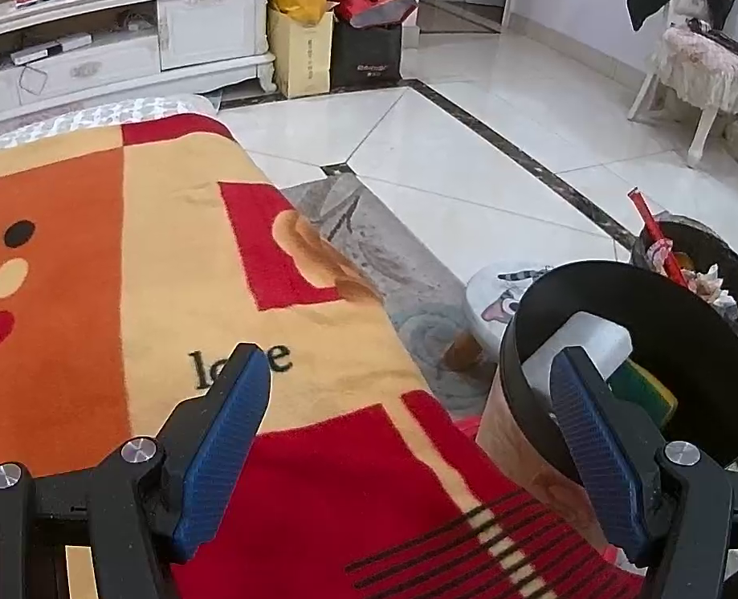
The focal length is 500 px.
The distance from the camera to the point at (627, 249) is 1.203 meters.
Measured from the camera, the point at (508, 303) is 0.781 meters away.
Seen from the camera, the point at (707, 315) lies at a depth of 0.336 meters.
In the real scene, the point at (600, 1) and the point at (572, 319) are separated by 2.819 meters, point to point.
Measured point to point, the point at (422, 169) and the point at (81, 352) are 1.274 meters apart.
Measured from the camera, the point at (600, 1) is 2.278 meters away.
